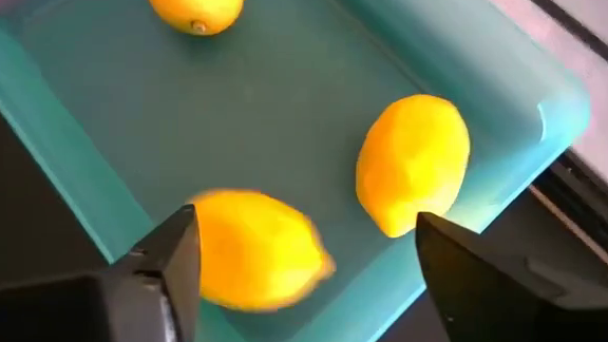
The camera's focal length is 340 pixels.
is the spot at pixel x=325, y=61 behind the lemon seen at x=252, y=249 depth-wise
yes
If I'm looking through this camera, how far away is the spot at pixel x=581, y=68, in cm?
24.5 cm
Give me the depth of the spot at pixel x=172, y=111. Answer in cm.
21.0 cm
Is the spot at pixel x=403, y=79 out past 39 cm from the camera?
no
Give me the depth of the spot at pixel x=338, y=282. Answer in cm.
18.9 cm
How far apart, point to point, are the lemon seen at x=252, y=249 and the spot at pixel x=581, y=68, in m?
0.260 m
